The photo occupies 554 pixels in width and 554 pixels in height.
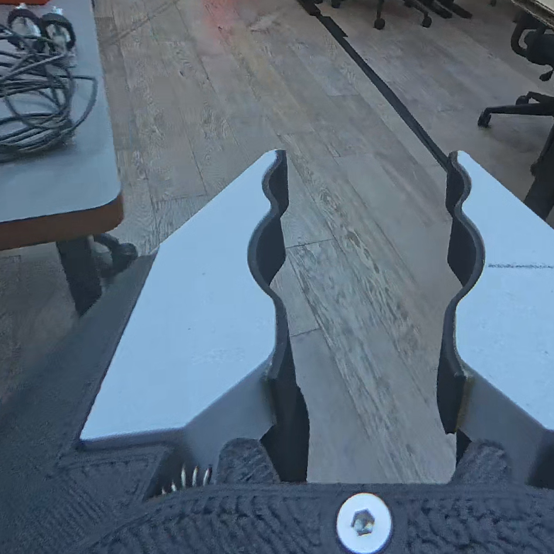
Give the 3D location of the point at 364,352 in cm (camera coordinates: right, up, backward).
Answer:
(23.7, -18.2, -123.5)

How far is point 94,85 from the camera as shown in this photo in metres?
0.55

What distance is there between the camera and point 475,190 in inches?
4.08

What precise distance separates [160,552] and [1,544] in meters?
0.02

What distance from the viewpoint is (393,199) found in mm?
1636

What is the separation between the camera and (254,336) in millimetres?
81

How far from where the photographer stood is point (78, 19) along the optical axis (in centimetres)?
71.4

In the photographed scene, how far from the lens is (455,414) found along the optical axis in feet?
0.25

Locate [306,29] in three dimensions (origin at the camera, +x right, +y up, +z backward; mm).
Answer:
(178, 1466, -2594)

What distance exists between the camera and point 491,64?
252.9cm

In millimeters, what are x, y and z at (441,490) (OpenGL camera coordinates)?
(19, -23, -55)

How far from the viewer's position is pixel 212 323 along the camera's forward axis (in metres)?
0.09

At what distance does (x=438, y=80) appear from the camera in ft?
7.58
